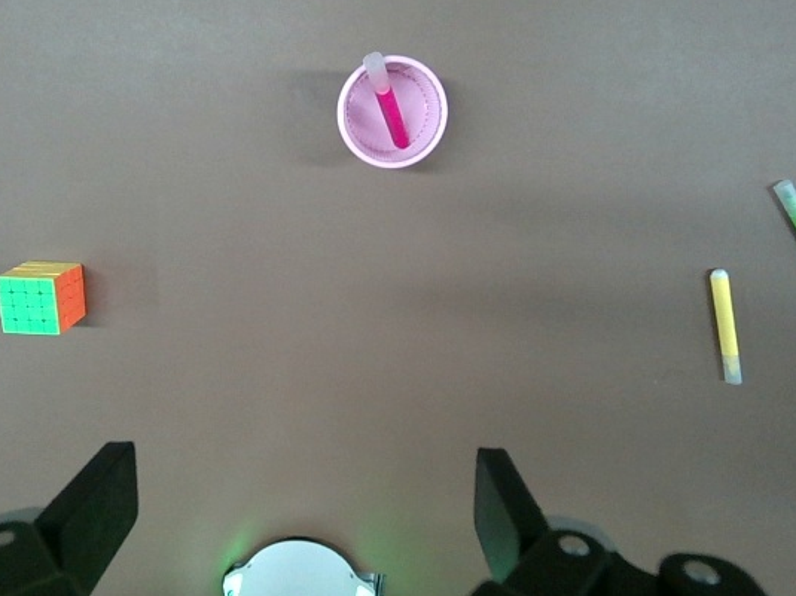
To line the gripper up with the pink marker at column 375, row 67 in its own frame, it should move 1.4 inches right and 7.5 inches up.
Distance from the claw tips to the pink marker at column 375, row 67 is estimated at 14.3 inches.
